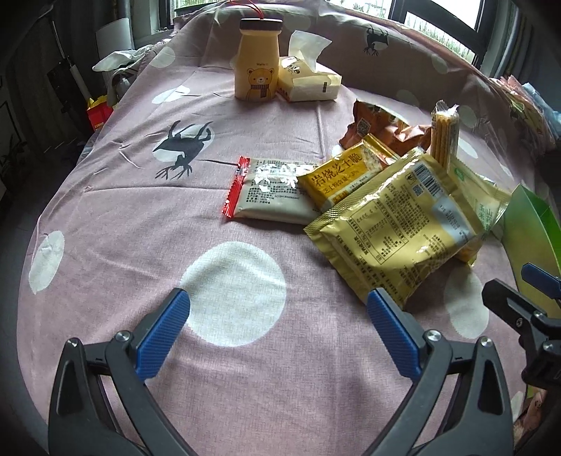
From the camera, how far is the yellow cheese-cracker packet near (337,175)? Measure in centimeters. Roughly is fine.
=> The depth is 16 centimeters.
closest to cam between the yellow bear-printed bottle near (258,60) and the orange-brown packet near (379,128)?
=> Looks like the orange-brown packet.
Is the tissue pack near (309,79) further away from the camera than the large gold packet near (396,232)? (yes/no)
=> Yes
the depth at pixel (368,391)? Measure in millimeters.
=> 94 millimeters.
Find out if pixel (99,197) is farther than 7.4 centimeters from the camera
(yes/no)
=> Yes
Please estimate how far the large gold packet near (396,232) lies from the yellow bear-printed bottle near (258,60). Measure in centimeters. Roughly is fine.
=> Approximately 28 centimeters.
